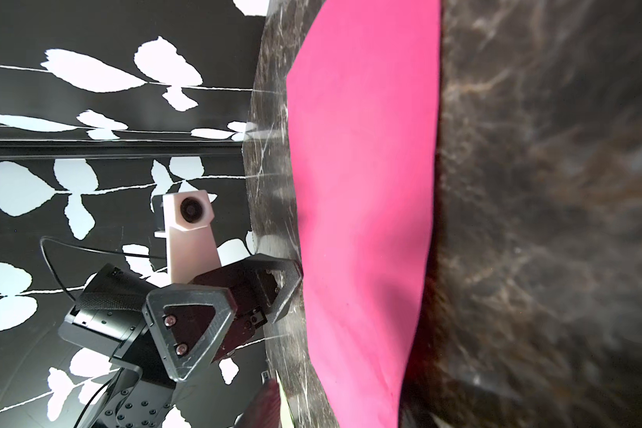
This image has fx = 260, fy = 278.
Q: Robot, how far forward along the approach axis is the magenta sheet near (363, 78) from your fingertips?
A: 3.9 centimeters
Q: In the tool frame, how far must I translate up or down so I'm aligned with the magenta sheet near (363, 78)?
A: up by 9.4 centimeters
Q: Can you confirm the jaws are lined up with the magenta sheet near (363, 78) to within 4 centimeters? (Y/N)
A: N
